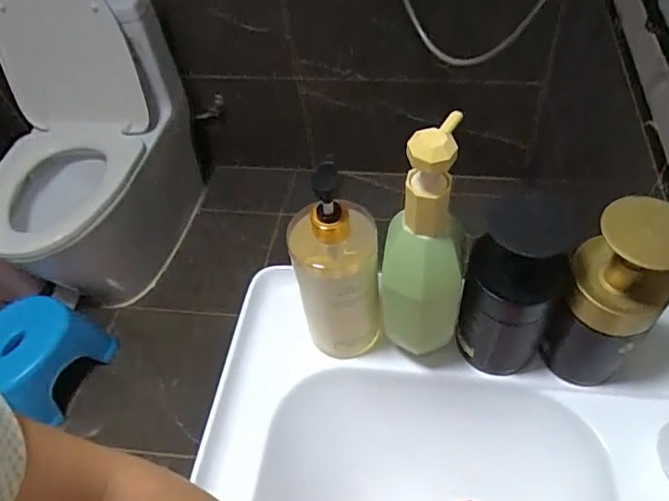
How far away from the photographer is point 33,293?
5.025 feet

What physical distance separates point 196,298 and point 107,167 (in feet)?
1.535

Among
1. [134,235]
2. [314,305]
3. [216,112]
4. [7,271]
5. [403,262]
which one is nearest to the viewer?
[403,262]

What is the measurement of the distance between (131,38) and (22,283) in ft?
2.431

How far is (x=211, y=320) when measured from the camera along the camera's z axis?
1678 millimetres

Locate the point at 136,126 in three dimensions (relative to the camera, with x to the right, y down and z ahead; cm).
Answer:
(-57.7, -36.5, 159.0)

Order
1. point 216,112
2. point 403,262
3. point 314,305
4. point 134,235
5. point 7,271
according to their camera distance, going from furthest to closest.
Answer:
point 216,112
point 134,235
point 7,271
point 314,305
point 403,262

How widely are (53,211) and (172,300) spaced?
1.386 feet

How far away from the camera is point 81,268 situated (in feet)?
5.427

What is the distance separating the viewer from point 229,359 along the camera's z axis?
0.564 metres

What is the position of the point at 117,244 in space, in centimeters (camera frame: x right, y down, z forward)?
(-66.4, -1.8, 167.9)

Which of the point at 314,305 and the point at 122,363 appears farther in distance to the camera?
the point at 122,363

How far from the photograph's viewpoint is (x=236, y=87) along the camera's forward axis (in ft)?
5.654

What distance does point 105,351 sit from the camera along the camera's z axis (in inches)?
60.28

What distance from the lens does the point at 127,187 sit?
164.4 centimetres

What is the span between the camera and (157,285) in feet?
5.549

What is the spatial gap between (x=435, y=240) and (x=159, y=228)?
147.5cm

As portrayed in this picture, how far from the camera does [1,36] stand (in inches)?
60.76

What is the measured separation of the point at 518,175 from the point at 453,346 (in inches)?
13.17

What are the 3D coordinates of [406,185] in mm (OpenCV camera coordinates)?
(53, -47, 377)

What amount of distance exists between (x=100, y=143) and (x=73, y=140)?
0.275ft

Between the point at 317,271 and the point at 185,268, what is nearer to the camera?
the point at 317,271

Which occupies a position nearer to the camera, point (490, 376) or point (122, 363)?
point (490, 376)
